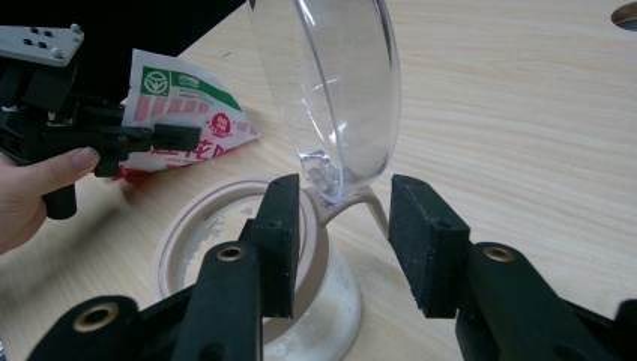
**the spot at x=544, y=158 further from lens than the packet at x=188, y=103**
No

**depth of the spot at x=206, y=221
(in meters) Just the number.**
0.166

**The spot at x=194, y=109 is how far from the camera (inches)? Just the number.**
11.6

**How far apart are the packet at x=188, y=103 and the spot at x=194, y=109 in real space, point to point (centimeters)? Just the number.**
0.7

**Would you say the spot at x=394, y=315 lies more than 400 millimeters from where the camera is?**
No

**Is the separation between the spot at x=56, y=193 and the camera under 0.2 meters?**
No

